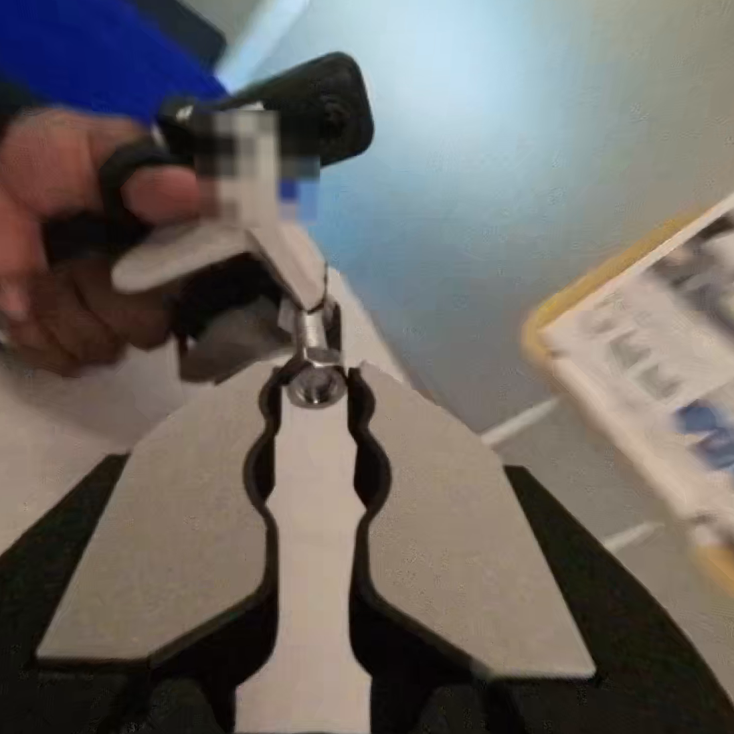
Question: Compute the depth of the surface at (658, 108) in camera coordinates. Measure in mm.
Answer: 661 millimeters

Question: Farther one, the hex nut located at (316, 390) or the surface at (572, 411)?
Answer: The surface at (572, 411)

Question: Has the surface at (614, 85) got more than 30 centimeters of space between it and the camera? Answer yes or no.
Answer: Yes

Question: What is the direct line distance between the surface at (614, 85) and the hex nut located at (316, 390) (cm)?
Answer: 72.3 centimeters

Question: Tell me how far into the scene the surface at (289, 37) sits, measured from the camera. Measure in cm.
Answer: 124.1 centimeters

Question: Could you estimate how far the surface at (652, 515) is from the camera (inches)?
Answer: 20.8 inches

